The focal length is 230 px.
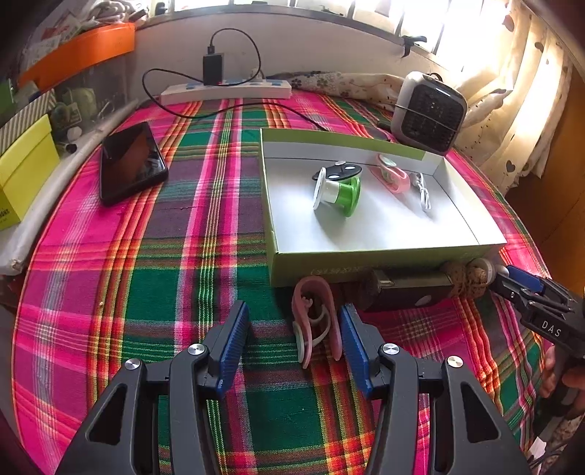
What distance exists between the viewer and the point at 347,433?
9.0 centimetres

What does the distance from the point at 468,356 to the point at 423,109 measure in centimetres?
33.9

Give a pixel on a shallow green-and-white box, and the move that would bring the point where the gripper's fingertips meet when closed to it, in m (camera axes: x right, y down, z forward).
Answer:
(384, 251), offset (0.052, -0.033, -0.011)

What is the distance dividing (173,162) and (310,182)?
146mm

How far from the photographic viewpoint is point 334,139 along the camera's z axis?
21.0 cm

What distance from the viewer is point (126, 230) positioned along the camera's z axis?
5.76 inches

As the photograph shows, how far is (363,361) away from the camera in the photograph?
72mm

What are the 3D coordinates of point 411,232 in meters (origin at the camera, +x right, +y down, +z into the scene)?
(0.108, -0.015, 0.185)

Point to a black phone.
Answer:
[132, 160]

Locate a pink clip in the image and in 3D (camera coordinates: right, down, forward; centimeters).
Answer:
(316,322), at (1.4, 4.2, 12.5)

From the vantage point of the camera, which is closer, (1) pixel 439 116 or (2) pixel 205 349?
(2) pixel 205 349

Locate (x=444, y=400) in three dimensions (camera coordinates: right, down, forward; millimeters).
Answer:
(51, 51, 50)

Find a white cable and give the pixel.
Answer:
[422, 192]

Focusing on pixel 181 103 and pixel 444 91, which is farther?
pixel 181 103

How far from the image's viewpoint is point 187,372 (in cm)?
6.3

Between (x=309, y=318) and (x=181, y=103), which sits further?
(x=181, y=103)

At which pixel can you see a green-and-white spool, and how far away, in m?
[338,192], 0.163 m

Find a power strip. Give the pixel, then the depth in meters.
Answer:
(227, 91), 0.332 meters

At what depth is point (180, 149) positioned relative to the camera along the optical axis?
0.715 feet

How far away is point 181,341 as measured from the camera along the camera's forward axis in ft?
0.36

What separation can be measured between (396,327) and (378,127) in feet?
1.18

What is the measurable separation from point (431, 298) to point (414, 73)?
1.099 ft

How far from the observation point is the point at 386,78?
38.0 centimetres
